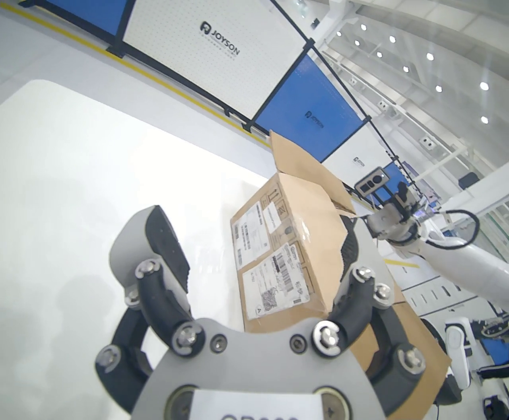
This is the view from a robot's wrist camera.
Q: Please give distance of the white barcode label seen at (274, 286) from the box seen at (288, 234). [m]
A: 0.078
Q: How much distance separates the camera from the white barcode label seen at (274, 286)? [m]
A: 0.273
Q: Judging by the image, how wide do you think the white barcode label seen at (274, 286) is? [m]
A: 0.076
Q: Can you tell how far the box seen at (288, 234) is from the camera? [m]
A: 0.281
